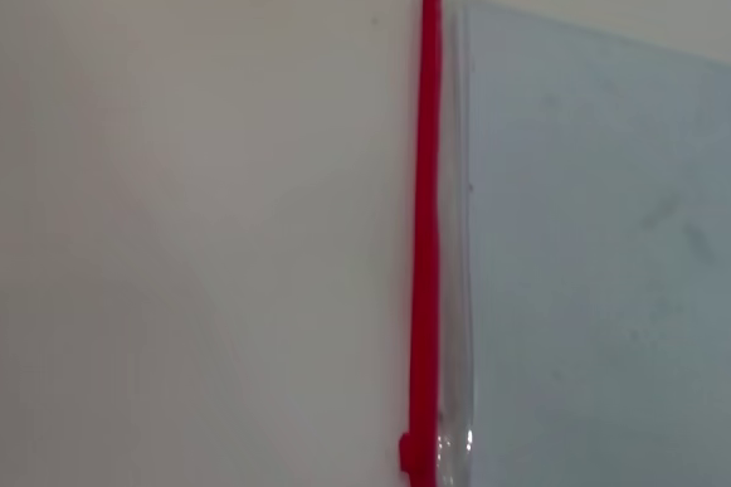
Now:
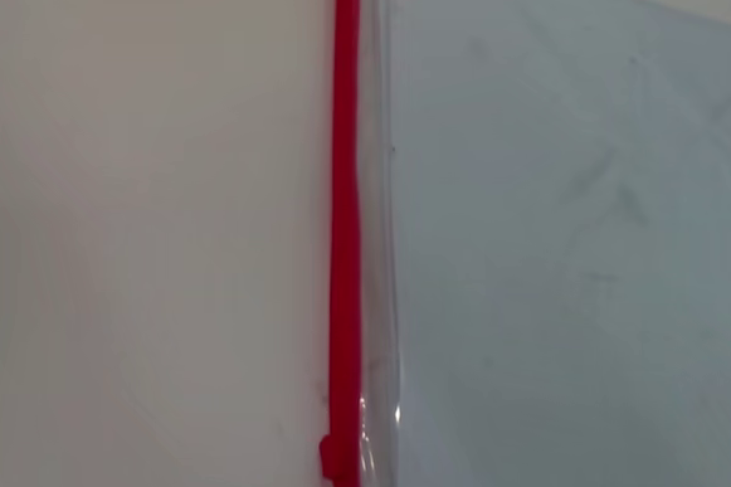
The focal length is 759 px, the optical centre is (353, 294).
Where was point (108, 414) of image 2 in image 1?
[235, 445]
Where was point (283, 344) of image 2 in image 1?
[386, 384]
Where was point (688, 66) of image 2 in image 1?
out of view
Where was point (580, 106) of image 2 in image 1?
[653, 167]
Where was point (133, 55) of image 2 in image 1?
[249, 131]
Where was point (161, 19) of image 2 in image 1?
[272, 99]
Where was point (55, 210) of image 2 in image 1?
[187, 266]
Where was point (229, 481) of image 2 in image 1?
out of view
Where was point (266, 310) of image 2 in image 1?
[369, 353]
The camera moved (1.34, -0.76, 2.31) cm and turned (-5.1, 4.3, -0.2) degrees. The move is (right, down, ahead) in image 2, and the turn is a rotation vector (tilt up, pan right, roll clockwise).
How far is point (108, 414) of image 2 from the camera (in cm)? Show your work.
Match in image 1: (235, 445)
Lens distortion: small
Without the rotation = (235, 445) rotated by (5.1, -4.3, 0.2) degrees = (177, 377)
Shift in x = 177 - 108 = 69 px
Pixels from centre = 177 - 353 = -176 px
Depth = (focal length · move right - pixels from centre · move ahead) / shift = (759 · 1.34 - (-176) · 2.31) / 69 = (1017.06 - (-406.56)) / 69 = 1423.62 / 69 = 20.6 cm
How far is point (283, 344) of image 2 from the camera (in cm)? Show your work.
Match in image 1: (386, 384)
Lens distortion: small
Without the rotation = (386, 384) rotated by (5.1, -4.3, 0.2) degrees = (329, 316)
Shift in x = 329 - 283 = 46 px
Pixels from centre = 329 - 353 = -24 px
Depth = (focal length · move right - pixels from centre · move ahead) / shift = (759 · 1.34 - (-24) · 2.31) / 46 = (1017.06 - (-55.44)) / 46 = 1072.5 / 46 = 23.3 cm
